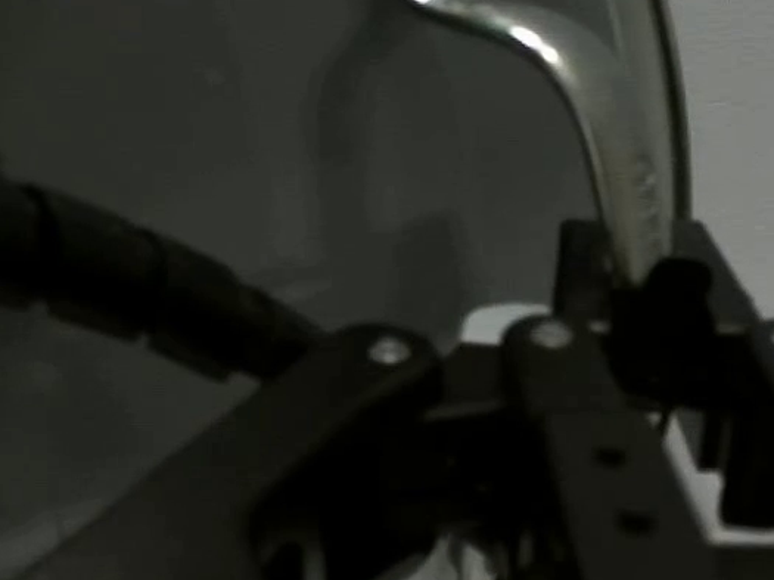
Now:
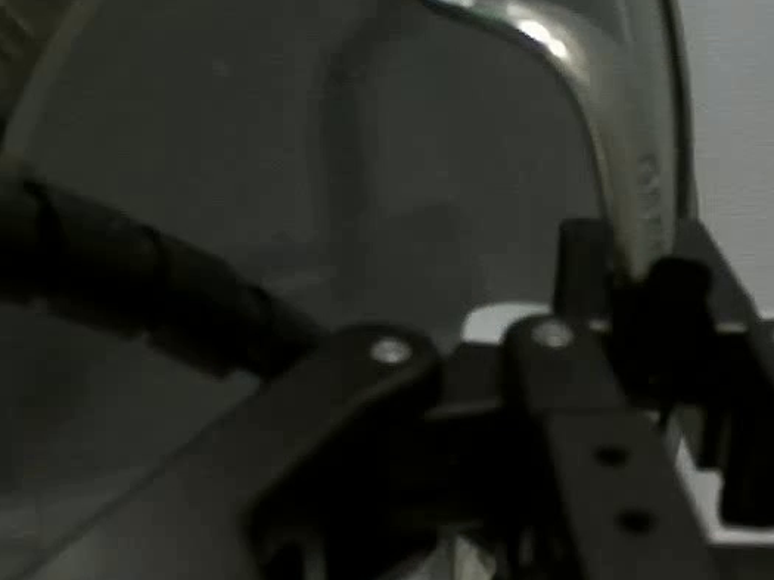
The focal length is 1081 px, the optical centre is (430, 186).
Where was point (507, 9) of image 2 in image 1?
moved
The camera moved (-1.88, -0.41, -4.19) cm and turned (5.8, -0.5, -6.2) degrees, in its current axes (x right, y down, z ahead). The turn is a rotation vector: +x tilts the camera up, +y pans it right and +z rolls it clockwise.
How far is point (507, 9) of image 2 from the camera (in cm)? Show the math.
Same point in image 1: it moved, so can't triangulate
Estimated depth ≈ 15.9 cm
